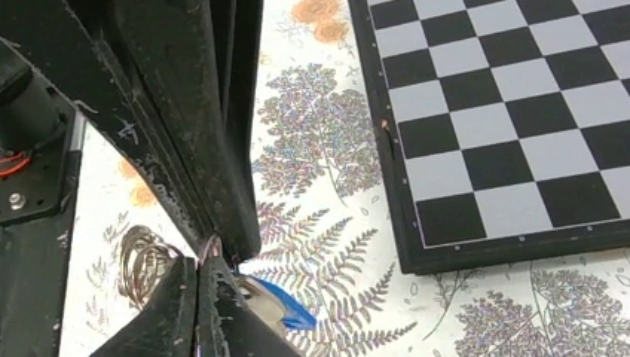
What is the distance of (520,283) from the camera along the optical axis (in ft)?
1.30

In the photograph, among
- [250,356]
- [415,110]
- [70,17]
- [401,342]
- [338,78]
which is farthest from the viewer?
[338,78]

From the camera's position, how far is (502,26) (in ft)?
1.69

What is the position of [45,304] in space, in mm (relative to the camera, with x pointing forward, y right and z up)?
(441, -196, -92)

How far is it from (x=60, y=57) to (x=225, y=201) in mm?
52

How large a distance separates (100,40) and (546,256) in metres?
0.33

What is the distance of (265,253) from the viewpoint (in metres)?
0.44

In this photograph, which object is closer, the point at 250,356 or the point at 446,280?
the point at 250,356

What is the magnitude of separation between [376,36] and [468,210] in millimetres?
187

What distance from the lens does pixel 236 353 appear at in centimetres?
8.7

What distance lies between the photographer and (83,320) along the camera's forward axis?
16.84 inches

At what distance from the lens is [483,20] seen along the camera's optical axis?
522mm

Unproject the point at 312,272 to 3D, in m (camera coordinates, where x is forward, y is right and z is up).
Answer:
(0.424, -0.003, -0.061)

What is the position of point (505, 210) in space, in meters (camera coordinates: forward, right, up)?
(0.408, 0.111, -0.019)

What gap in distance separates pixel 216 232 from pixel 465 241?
262 millimetres

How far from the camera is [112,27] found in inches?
4.86

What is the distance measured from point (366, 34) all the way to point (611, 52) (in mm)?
174

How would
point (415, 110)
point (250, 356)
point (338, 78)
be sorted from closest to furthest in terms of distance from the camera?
point (250, 356) → point (415, 110) → point (338, 78)

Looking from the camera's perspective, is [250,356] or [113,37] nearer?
[250,356]

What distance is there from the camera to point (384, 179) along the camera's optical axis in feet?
1.44

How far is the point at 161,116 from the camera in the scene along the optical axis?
13.9 centimetres

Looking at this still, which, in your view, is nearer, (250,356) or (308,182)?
(250,356)

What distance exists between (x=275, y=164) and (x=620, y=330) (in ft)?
0.80
